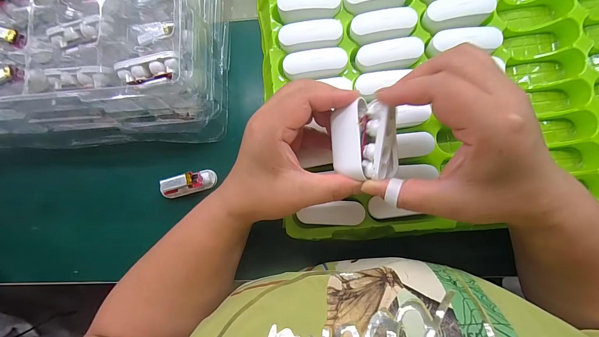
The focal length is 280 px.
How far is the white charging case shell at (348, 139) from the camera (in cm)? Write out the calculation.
Opposite edges: (359, 97), (359, 180)
Physical size ≈ 6.7 cm
Size in pixels = 180 - 97 = 83 px
Depth = focal length * physical size / size in pixels = 280 * 6.7 / 83 = 22.6 cm
